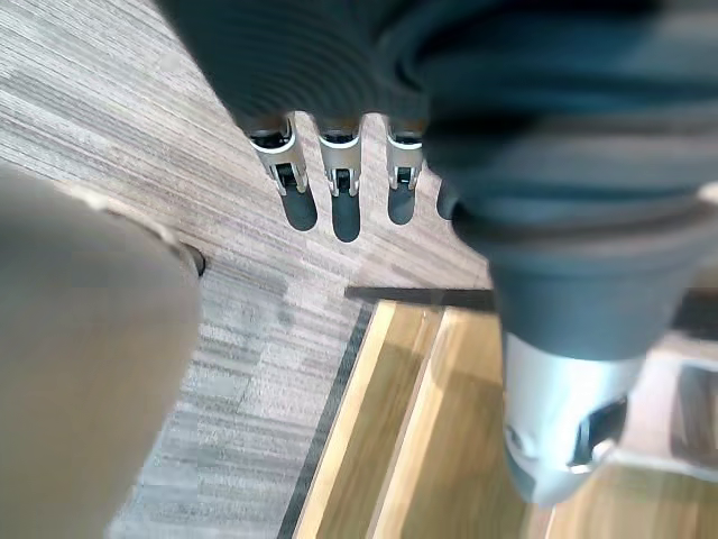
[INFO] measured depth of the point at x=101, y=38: 455 mm
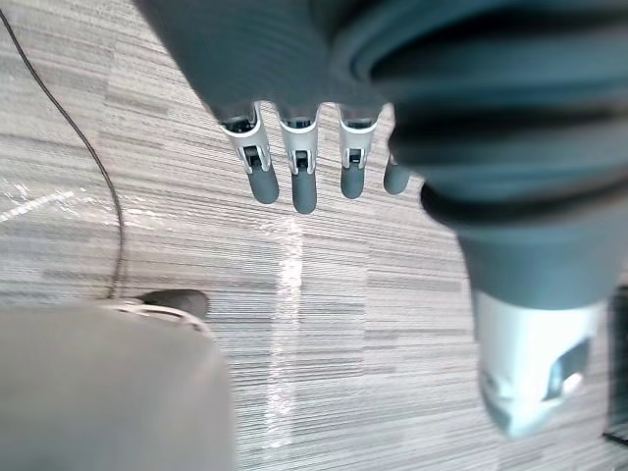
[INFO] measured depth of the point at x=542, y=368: 74 mm
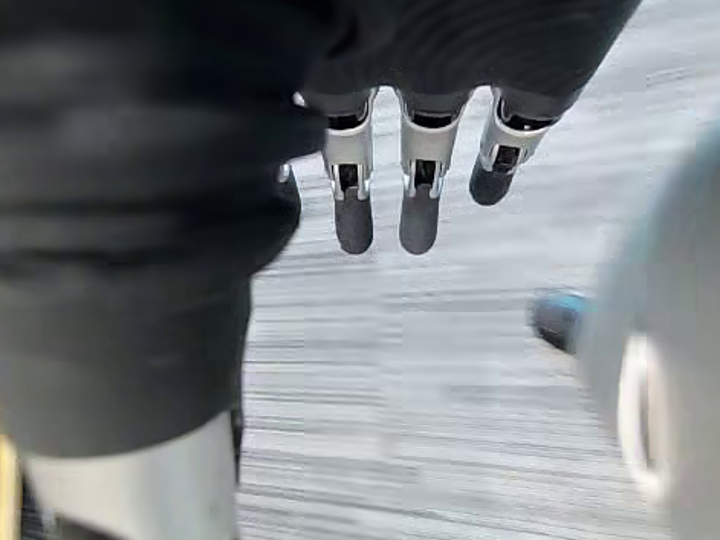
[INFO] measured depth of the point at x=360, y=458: 623 mm
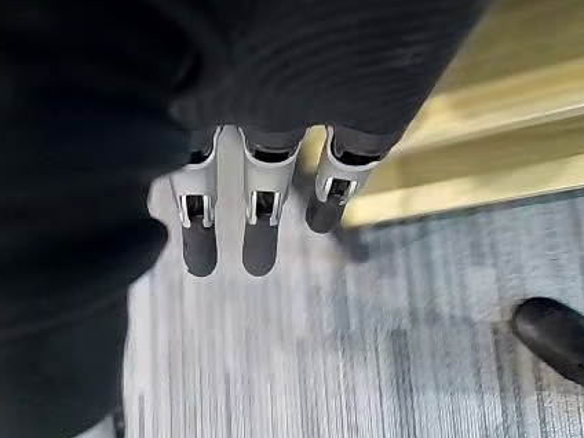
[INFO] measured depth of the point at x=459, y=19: 67 mm
